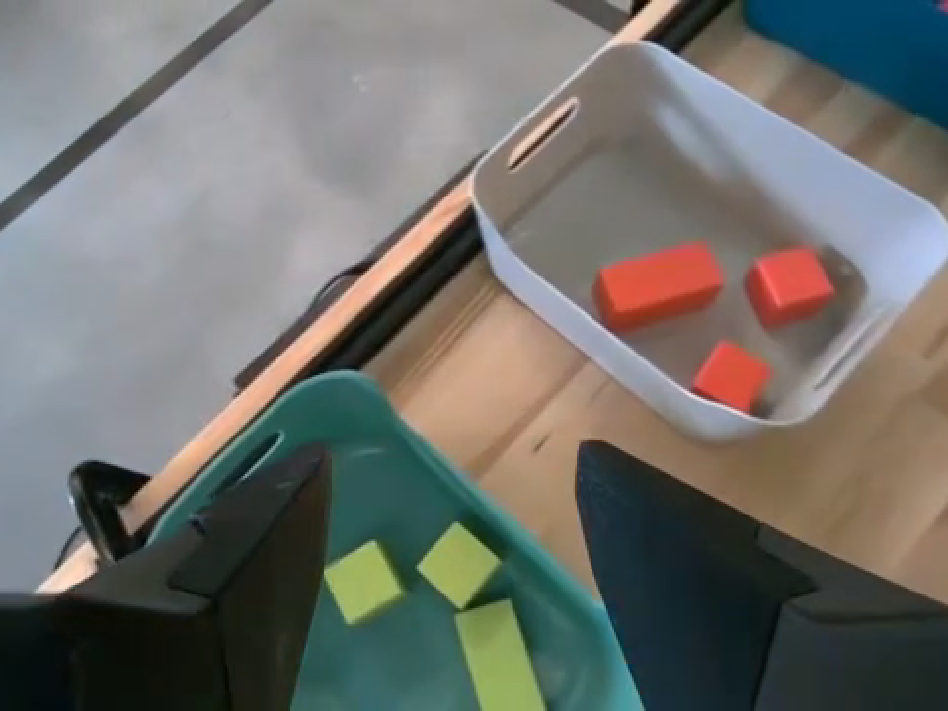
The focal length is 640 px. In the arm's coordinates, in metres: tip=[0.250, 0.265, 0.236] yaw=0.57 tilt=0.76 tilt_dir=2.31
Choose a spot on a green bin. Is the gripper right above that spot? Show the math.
Green bin: pixel (364, 494)
Spot straight below the gripper: (502, 578)
Gap right in the picture ≈ -0.074 m
Gap up in the picture ≈ 0.045 m
Picture right, in the arm's axes = (cos(yaw), sin(yaw)) = (cos(0.57), sin(0.57)) = (0.842, 0.540)
Picture up, in the arm's axes = (-sin(yaw), cos(yaw)) = (-0.540, 0.842)
Move = gap right × picture right + gap up × picture up = -0.074 × (0.842, 0.540) + 0.045 × (-0.540, 0.842) = (-0.087, -0.002) m
Target = tip + move = (0.250, 0.265) + (-0.087, -0.002) = (0.163, 0.263) m
Length of the move = √((-0.087)² + (-0.002)²) = 0.087 m
Lined up (within 0.02 m)? 0.087 ≥ 0.02, so no
